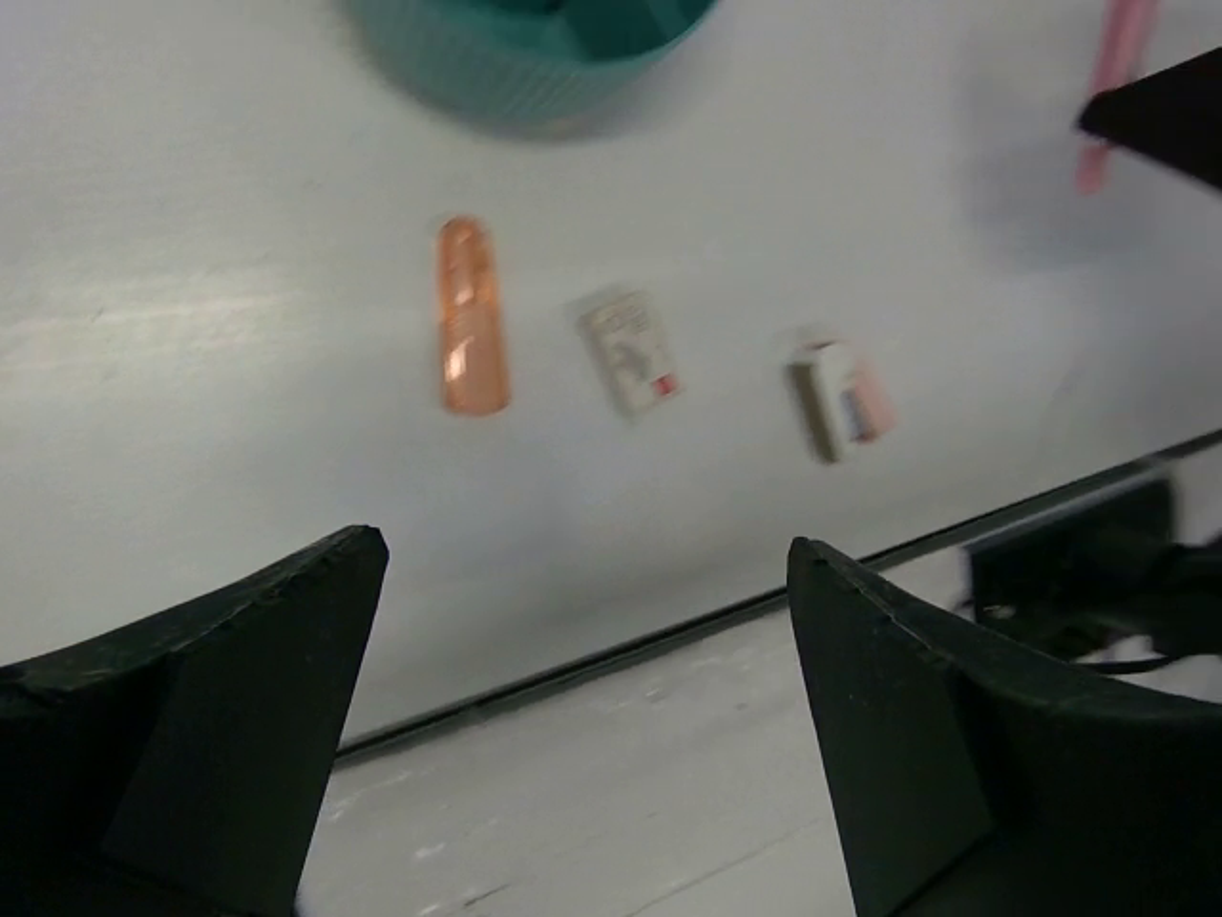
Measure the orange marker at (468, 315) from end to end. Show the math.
Actual size ~ 8.5 cm
Endpoints: (461, 219), (477, 413)
Size in the image = sqrt((477 - 461)**2 + (413 - 219)**2) = 195 px
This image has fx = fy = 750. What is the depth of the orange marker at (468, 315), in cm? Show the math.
Distance = focal length * actual size / size in the image = 750 * 8.5 / 195 = 32.7 cm
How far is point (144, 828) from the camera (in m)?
0.08
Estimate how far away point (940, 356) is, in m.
0.45
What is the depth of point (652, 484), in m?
0.38
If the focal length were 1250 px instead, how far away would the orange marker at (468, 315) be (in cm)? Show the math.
Distance = focal length * actual size / size in the image = 1250 * 8.5 / 195 = 54.5 cm
